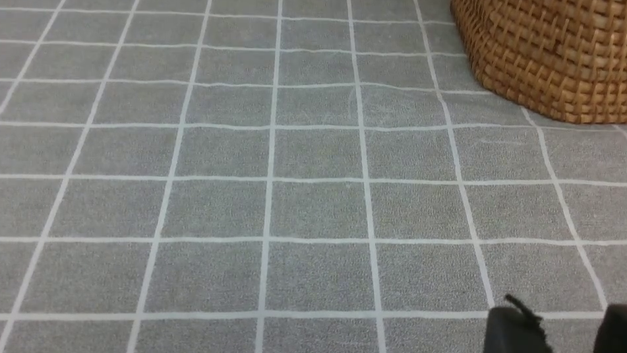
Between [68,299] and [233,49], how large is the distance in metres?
0.194

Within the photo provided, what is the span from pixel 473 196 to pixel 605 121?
104 millimetres

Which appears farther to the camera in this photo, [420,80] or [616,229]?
[420,80]

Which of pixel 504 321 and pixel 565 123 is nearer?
pixel 504 321

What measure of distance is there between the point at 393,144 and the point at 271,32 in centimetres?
13.1

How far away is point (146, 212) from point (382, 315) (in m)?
0.117

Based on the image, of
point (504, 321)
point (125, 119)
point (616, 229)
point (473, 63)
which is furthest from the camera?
point (473, 63)

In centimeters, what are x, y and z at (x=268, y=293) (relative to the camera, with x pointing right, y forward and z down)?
(-1.9, 24.3, 4.8)

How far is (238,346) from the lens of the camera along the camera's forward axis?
8.84 inches

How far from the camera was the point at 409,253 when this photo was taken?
0.261 metres

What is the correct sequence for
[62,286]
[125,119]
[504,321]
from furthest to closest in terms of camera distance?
1. [125,119]
2. [62,286]
3. [504,321]

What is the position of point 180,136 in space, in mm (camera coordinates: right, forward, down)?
(-69, 314, -21)

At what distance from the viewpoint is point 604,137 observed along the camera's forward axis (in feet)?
1.069

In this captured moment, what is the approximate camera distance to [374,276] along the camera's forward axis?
9.88 inches

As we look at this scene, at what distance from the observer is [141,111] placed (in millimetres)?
328

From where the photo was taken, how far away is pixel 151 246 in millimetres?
259

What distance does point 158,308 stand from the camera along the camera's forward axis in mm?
236

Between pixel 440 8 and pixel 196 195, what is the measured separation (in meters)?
0.243

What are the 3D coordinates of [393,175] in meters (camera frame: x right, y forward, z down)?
(0.040, 0.298, -0.001)

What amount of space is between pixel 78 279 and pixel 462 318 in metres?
0.157

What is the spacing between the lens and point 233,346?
0.224 metres

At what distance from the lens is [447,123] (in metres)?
0.331

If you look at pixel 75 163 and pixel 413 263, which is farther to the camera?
pixel 75 163
